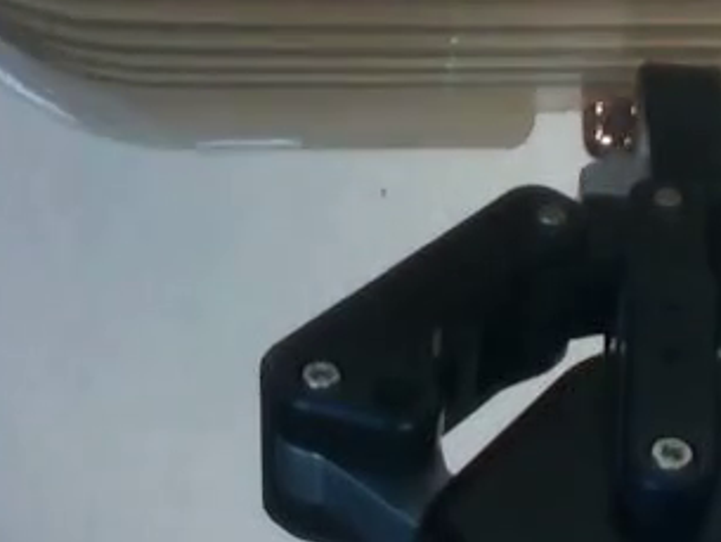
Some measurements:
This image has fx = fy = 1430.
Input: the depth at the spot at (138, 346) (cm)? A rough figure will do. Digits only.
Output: 62
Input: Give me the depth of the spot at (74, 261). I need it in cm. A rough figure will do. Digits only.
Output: 60
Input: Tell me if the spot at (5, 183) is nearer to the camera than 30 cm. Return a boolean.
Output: False
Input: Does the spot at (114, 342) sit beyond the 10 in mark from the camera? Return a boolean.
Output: True
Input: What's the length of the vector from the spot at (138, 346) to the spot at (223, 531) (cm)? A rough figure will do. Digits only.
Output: 11
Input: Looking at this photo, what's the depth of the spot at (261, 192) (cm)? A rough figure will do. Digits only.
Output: 57
